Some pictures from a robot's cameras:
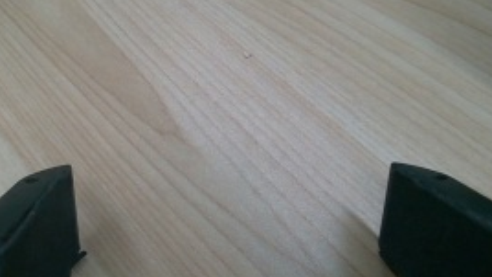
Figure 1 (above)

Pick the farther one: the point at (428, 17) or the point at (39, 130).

the point at (428, 17)

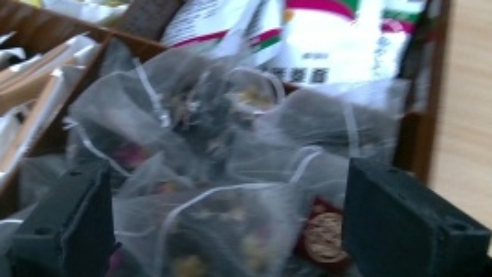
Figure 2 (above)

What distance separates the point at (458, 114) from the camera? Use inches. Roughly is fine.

9 inches

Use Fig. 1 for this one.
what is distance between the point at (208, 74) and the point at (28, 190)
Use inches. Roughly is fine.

3 inches

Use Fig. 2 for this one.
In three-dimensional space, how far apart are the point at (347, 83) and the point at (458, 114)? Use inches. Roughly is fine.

4 inches

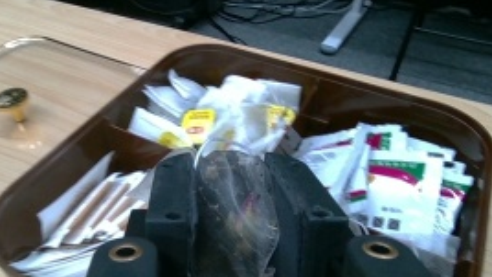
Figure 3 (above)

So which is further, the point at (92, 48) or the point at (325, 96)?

the point at (92, 48)

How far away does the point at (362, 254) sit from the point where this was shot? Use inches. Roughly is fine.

3 inches

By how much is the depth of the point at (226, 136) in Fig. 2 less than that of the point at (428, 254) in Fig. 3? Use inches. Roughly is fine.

3 inches

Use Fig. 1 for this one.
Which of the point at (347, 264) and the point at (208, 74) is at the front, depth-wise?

the point at (347, 264)

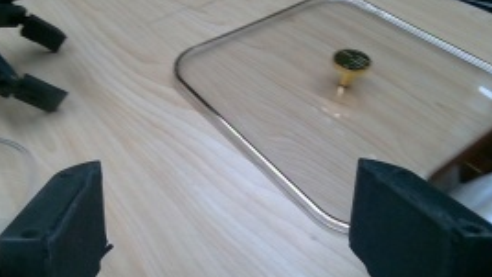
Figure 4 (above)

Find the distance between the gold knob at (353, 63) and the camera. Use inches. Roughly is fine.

14 inches

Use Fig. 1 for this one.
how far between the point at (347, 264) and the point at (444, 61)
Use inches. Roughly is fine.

3 inches

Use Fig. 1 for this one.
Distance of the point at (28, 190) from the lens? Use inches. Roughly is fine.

3 inches

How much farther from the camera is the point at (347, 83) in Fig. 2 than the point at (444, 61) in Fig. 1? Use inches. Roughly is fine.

1 inch

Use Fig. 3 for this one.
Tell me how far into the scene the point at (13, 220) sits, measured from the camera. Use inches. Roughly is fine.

9 inches

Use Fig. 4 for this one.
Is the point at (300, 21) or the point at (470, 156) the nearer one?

the point at (470, 156)

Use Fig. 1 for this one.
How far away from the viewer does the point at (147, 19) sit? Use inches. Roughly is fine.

6 inches

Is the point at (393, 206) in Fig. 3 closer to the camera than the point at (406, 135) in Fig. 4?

yes

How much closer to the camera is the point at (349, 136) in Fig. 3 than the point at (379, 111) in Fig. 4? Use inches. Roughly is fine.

2 inches

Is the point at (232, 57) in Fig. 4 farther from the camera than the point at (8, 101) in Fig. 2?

yes

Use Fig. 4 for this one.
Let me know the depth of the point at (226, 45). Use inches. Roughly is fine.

16 inches

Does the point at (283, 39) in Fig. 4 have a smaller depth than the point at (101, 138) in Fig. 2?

no

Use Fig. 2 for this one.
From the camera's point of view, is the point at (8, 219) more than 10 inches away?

no

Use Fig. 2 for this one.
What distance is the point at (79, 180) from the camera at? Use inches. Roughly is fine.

3 inches

